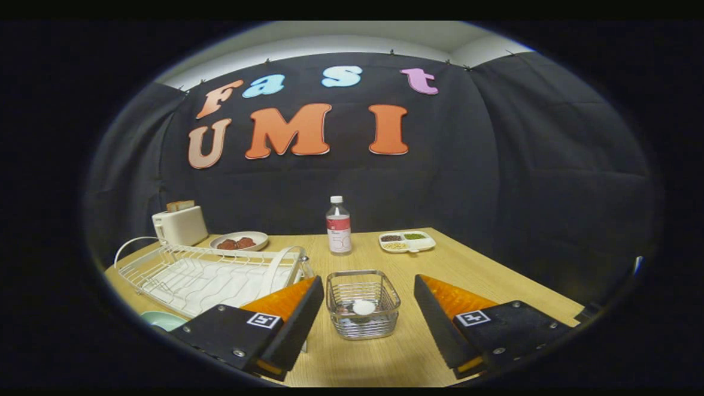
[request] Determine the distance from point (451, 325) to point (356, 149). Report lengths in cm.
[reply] Roughly 72.7cm
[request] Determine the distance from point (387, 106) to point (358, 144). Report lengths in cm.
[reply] Roughly 23.7cm
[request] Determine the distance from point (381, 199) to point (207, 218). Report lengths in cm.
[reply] Roughly 78.3cm
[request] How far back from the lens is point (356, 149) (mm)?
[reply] Roughly 735mm
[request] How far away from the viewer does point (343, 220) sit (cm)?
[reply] Roughly 48.6cm
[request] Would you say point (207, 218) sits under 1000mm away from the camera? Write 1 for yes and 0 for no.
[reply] 1
